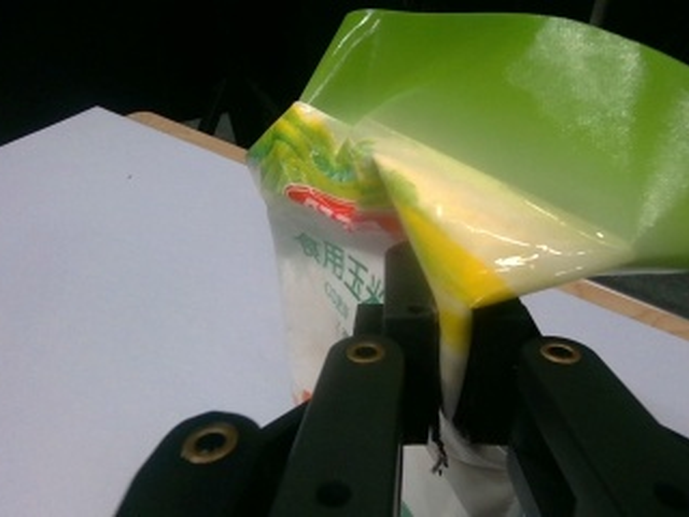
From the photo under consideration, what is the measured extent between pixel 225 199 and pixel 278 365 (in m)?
0.218

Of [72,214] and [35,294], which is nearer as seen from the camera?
[35,294]

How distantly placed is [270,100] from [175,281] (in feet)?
4.250

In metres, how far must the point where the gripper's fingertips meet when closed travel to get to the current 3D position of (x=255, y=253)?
0.329

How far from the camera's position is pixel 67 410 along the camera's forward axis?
0.326m

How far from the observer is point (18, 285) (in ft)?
1.379

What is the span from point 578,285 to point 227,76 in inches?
55.84

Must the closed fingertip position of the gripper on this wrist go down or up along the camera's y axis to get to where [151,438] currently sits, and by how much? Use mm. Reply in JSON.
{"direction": "down", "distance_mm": 106}

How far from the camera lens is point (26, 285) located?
16.51 inches

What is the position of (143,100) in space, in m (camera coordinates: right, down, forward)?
(-0.517, -0.411, 1.262)

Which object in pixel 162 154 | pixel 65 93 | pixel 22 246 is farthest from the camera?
pixel 65 93

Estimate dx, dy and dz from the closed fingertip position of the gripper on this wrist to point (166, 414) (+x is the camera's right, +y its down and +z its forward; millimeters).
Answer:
(-134, 95, 204)

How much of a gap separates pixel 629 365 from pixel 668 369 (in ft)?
0.084

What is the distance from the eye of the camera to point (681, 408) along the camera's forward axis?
28.0 cm

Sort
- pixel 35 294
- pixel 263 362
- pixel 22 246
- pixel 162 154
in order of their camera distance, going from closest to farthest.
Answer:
pixel 263 362, pixel 35 294, pixel 22 246, pixel 162 154

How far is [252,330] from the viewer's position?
36.0cm

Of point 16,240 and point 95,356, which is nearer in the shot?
point 95,356

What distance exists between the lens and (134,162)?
1.824 feet

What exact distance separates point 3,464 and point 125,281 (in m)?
0.154

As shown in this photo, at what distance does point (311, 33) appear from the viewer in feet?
4.791

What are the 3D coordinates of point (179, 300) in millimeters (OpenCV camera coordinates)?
(-131, 34, 390)

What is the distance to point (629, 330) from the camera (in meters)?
0.327

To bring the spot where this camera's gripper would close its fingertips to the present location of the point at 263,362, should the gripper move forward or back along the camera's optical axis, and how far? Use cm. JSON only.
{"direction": "forward", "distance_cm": 22.7}

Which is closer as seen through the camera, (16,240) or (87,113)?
(16,240)

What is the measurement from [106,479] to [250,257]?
7.71 inches

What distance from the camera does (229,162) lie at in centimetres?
54.3

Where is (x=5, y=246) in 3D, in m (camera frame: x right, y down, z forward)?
(-0.310, -0.011, 0.459)
